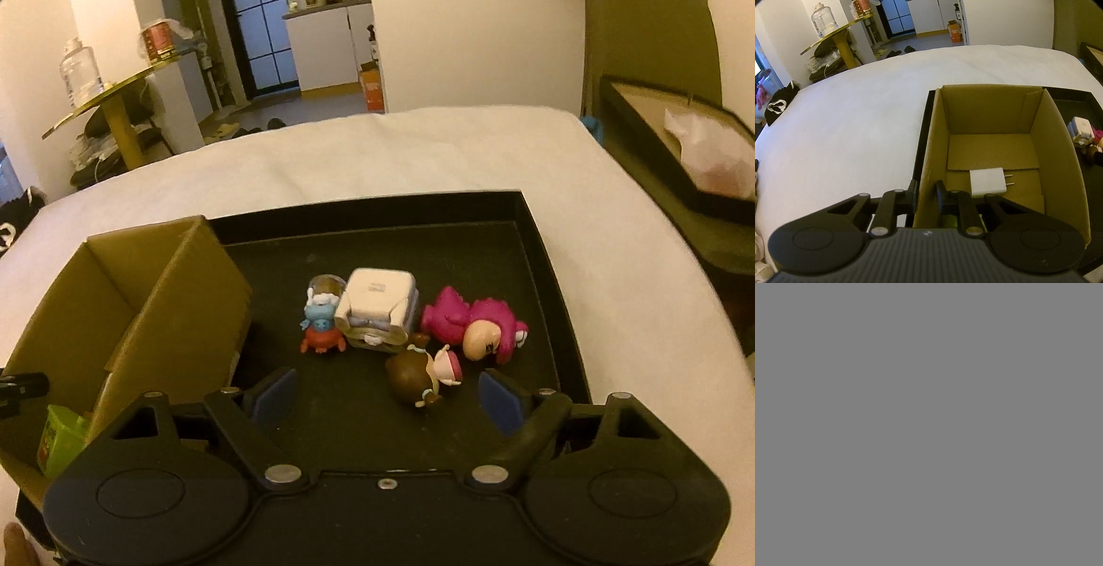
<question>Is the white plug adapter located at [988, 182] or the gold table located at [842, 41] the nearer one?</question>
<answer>the white plug adapter</answer>
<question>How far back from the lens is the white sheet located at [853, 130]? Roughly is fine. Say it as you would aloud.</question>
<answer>fourteen inches</answer>
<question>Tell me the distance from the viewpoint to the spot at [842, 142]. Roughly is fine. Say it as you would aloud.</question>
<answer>thirteen inches</answer>
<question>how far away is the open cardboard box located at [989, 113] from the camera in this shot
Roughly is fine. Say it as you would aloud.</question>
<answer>eight inches</answer>
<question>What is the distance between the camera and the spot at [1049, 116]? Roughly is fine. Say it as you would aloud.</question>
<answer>six inches</answer>
